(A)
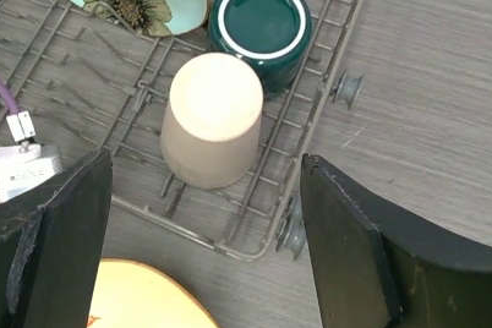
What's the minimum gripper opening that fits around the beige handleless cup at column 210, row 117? 63 millimetres.
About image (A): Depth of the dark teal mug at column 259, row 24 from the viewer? 379 millimetres.
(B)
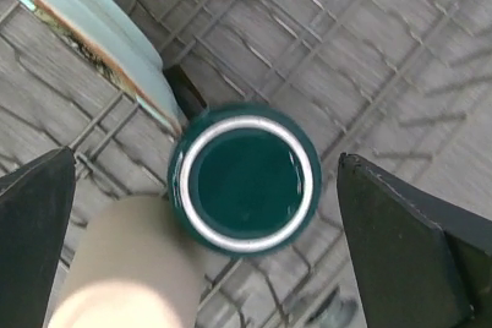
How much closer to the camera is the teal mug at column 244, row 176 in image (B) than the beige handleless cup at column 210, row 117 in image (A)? 53 millimetres.
